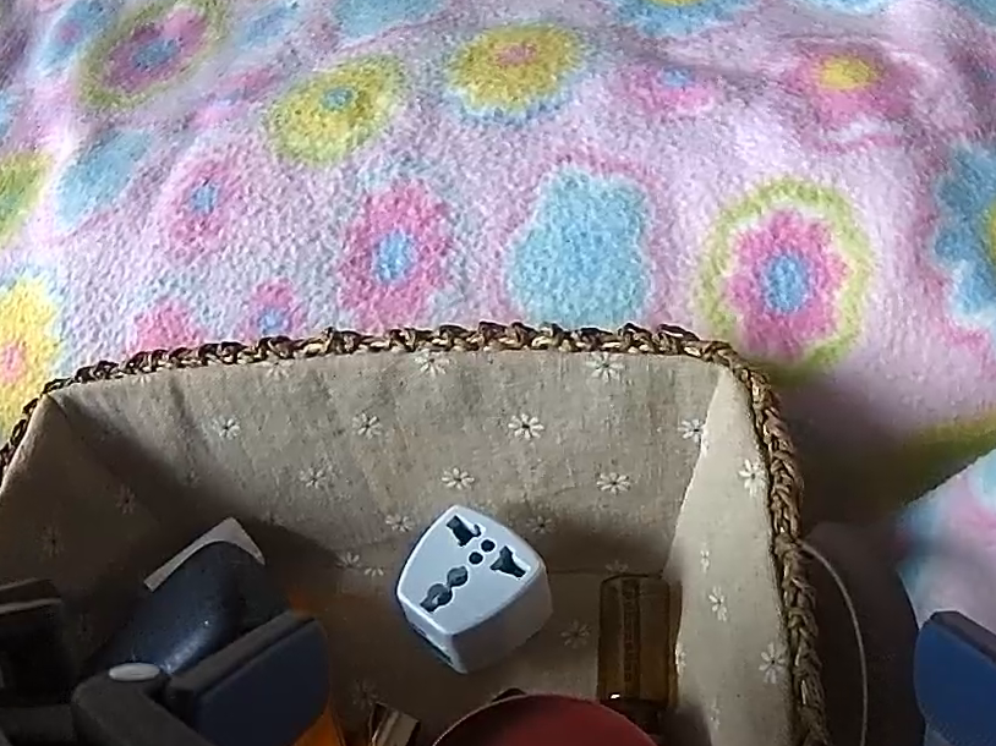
For the pale blue plug adapter at 474,586 to reach the woven basket at 386,350, which vertical direction in the image does it need to move? -> Up.
Which horizontal direction in the frame leads the small amber bottle at 636,641 to the woven basket at 386,350? -> Left.
Given that the small amber bottle at 636,641 won't move, must the pale blue plug adapter at 474,586 go left or right to reach it? -> Right.
